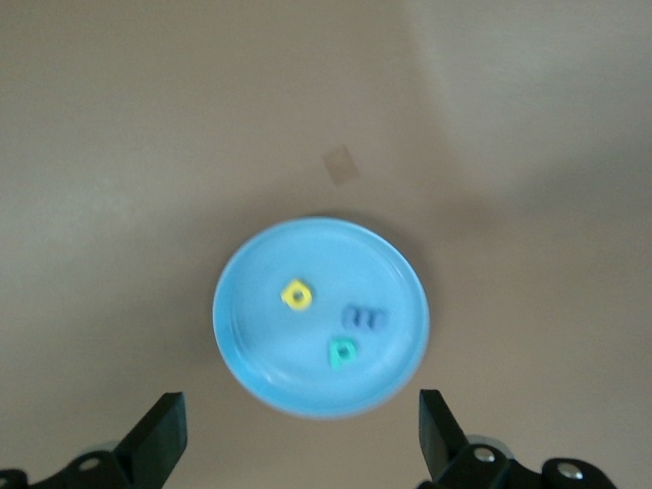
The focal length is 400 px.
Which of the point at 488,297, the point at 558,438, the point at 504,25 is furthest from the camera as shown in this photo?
the point at 558,438

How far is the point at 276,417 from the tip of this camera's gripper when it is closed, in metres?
0.283

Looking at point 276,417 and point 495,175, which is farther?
point 276,417

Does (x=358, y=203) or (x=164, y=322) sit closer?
(x=358, y=203)

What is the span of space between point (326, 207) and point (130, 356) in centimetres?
25.5

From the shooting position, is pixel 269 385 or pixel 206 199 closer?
pixel 206 199

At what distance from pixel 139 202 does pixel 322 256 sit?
0.176 metres

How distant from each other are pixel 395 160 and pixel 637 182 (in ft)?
0.704

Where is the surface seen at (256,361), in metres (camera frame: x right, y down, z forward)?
(-0.072, 0.110, 0.388)

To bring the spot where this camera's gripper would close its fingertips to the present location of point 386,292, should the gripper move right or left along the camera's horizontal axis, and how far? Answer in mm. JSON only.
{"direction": "right", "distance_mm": 64}

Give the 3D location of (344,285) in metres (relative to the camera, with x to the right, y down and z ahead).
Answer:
(0.015, 0.035, 0.373)

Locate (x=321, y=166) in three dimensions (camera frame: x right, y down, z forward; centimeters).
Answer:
(-0.7, -7.3, 34.9)

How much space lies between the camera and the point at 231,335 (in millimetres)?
374

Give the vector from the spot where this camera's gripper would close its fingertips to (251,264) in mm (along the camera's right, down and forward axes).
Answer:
(-61, -48, 195)

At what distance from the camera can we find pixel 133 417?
423 millimetres

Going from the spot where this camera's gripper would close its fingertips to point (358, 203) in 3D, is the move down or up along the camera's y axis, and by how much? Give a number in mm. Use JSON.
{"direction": "up", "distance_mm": 103}

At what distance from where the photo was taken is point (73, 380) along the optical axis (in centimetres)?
41.4

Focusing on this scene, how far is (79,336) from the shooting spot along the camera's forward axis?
400mm

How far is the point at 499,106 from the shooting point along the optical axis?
0.332m

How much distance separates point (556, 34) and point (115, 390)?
20.98 inches

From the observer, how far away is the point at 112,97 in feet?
1.114

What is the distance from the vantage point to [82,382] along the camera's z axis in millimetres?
414

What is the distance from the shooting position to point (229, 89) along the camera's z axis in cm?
33.5

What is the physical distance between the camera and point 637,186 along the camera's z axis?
0.347 metres

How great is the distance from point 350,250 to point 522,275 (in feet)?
0.538

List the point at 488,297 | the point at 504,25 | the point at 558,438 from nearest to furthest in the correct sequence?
the point at 504,25 → the point at 488,297 → the point at 558,438

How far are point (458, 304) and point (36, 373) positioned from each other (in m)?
0.443
